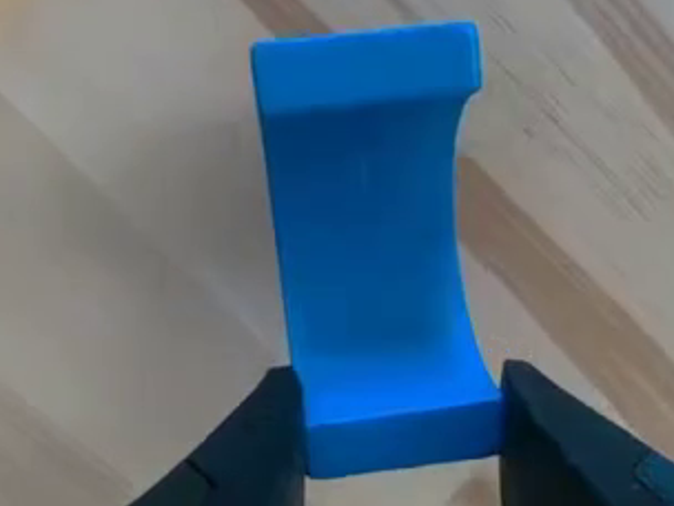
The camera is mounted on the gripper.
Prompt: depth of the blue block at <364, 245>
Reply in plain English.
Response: Roughly 10.5 centimeters from the viewpoint.

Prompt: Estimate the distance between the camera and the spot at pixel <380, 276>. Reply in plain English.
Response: Around 10.6 centimeters.

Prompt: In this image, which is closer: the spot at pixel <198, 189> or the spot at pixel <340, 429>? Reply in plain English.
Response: That would be the spot at pixel <340, 429>.

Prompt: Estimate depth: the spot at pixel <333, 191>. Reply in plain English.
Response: The camera is 10.3 centimeters from the spot at pixel <333, 191>.

